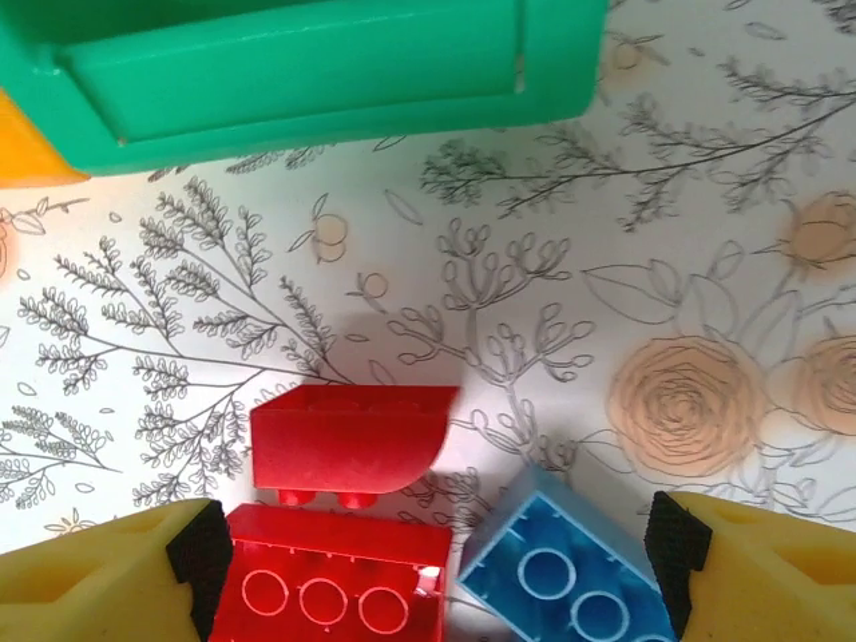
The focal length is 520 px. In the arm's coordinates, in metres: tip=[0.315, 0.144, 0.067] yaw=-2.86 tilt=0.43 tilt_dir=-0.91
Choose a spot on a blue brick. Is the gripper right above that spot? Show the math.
Blue brick: at (562, 578)
Where the gripper would land: (468, 439)
Gap right in the image ~ 0.025 m
Gap up in the image ~ -0.029 m
Image right, in the arm's axes = (cos(yaw), sin(yaw)) = (cos(-2.86), sin(-2.86)) = (-0.961, -0.278)
Image up, in the arm's axes = (-sin(yaw), cos(yaw)) = (0.278, -0.961)
Move = gap right * image right + gap up * image up = 0.025 * (-0.961, -0.278) + (-0.029) * (0.278, -0.961) = (-0.032, 0.021) m
Target = tip + move = (0.315, 0.144) + (-0.032, 0.021) = (0.283, 0.165) m
Distance to move = sqrt((-0.032)**2 + 0.021**2) = 0.038 m
Lined up (within 0.02 m)? 0.038 >= 0.02, so no
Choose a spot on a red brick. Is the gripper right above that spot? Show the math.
Red brick: at (328, 586)
Where the gripper would land: (468, 439)
Gap right in the image ~ -0.036 m
Gap up in the image ~ -0.037 m
Image right, in the arm's axes = (cos(yaw), sin(yaw)) = (cos(-2.86), sin(-2.86)) = (-0.961, -0.278)
Image up, in the arm's axes = (-sin(yaw), cos(yaw)) = (0.278, -0.961)
Move = gap right * image right + gap up * image up = -0.036 * (-0.961, -0.278) + (-0.037) * (0.278, -0.961) = (0.024, 0.046) m
Target = tip + move = (0.315, 0.144) + (0.024, 0.046) = (0.339, 0.190) m
Distance to move = sqrt(0.024**2 + 0.046**2) = 0.052 m
Lined up (within 0.02 m)? 0.052 >= 0.02, so no
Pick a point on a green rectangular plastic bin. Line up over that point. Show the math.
Green rectangular plastic bin: at (321, 67)
Where the gripper would land: (468, 439)
Gap right in the image ~ -0.026 m
Gap up in the image ~ 0.088 m
Image right, in the arm's axes = (cos(yaw), sin(yaw)) = (cos(-2.86), sin(-2.86)) = (-0.961, -0.278)
Image up, in the arm's axes = (-sin(yaw), cos(yaw)) = (0.278, -0.961)
Move = gap right * image right + gap up * image up = -0.026 * (-0.961, -0.278) + 0.088 * (0.278, -0.961) = (0.049, -0.077) m
Target = tip + move = (0.315, 0.144) + (0.049, -0.077) = (0.364, 0.067) m
Distance to move = sqrt(0.049**2 + (-0.077)**2) = 0.091 m
Lined up before moving (within 0.02 m)? 0.091 >= 0.02, so no
